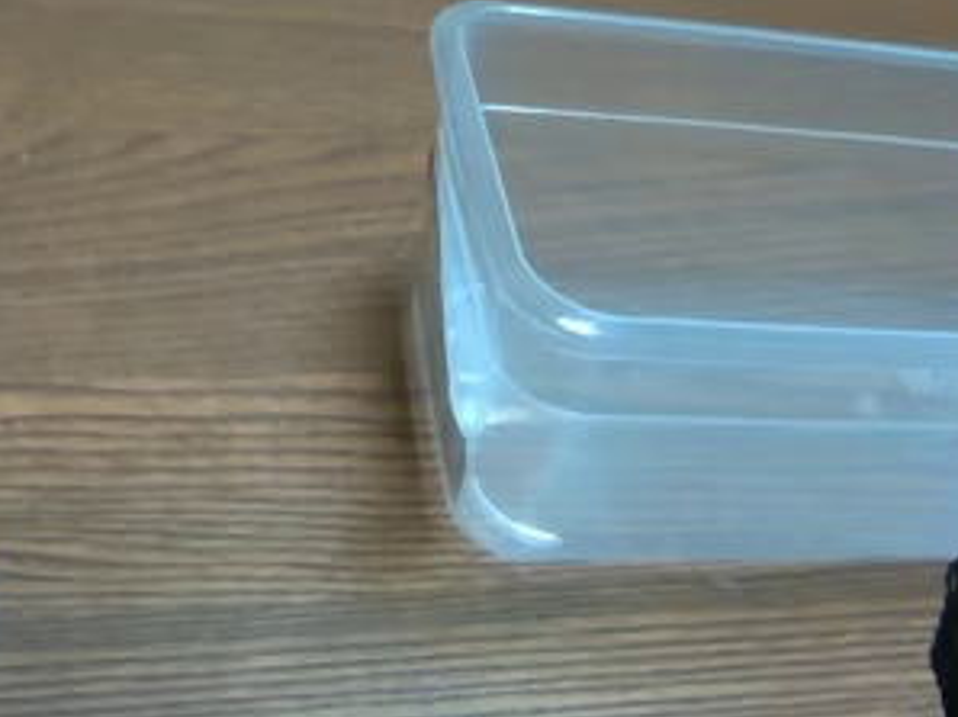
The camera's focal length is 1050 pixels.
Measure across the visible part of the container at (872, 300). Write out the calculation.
Physical size ~ 15.4 cm
Edges: (935, 53), (935, 557)
Size in the image = 557 - 53 = 504 px
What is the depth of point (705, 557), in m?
0.285
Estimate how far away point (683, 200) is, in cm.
35.0
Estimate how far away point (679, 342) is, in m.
0.212
